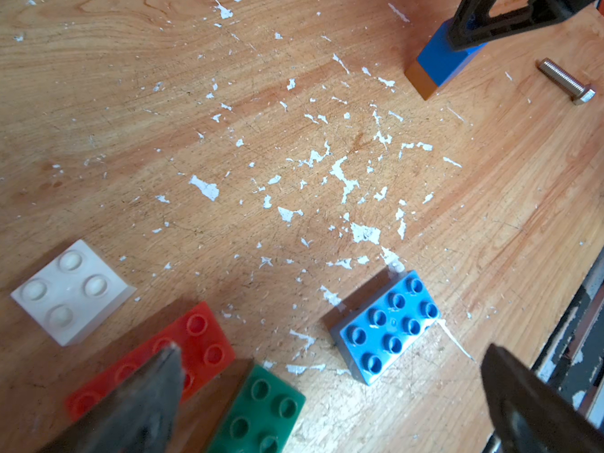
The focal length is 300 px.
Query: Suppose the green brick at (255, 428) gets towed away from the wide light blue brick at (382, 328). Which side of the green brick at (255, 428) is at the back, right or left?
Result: Right
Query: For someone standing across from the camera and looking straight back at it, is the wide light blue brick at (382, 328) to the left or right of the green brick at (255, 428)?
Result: Left
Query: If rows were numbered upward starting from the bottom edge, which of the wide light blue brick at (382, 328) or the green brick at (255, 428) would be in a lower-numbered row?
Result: The green brick
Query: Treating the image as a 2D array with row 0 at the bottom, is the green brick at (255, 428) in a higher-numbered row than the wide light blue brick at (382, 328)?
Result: No
